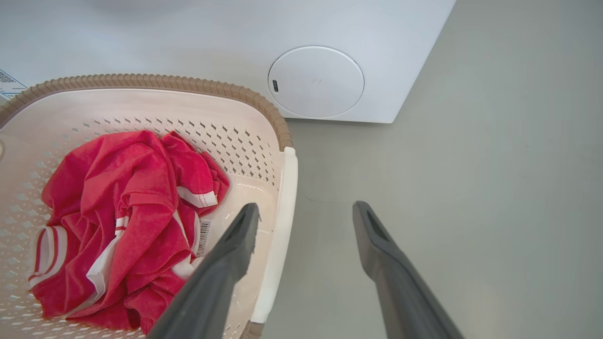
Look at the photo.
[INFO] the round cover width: 11.6 cm
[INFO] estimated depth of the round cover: 28.4 cm
